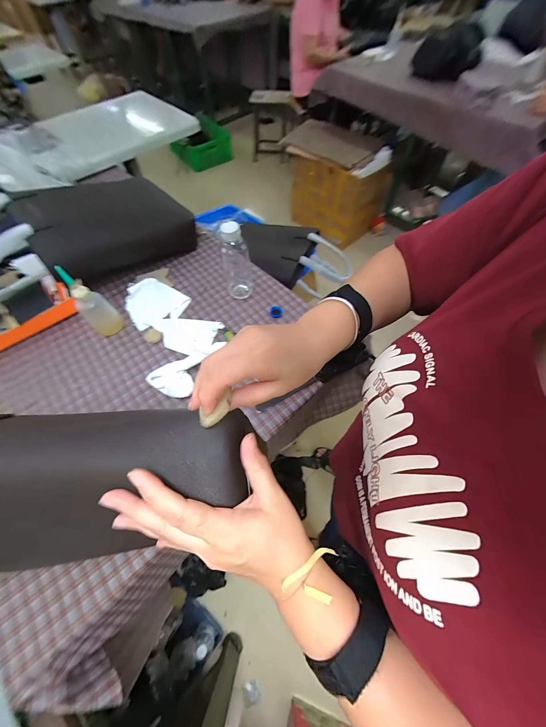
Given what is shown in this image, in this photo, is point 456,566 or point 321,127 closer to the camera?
point 456,566

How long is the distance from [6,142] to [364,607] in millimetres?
1521

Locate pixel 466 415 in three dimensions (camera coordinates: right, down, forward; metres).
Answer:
(0.121, 0.033, 0.162)

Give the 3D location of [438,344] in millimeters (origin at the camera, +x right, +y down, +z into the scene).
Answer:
(126, -14, 197)

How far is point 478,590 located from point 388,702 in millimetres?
116

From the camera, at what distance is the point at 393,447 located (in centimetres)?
20.0

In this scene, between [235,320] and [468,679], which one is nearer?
[468,679]

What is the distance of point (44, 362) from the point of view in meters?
0.614

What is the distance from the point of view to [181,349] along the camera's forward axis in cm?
60.8

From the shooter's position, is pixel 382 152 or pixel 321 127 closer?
pixel 382 152

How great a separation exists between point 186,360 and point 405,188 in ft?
8.470

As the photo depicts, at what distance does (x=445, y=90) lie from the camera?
4.795ft

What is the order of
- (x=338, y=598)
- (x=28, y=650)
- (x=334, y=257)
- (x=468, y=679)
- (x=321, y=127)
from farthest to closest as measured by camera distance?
(x=321, y=127) → (x=334, y=257) → (x=28, y=650) → (x=338, y=598) → (x=468, y=679)

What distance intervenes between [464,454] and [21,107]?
1.611 metres

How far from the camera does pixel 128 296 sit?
67.5 centimetres

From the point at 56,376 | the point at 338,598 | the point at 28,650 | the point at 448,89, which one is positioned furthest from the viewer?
the point at 448,89

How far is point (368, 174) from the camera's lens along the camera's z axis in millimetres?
1577

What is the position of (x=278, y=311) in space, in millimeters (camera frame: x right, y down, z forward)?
(14, -131, 656)

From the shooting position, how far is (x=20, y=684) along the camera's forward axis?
353 mm

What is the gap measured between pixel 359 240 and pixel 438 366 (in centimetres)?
211.5

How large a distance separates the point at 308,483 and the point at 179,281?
0.936m

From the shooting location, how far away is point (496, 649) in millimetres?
117

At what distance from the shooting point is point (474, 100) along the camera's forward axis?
1.327m
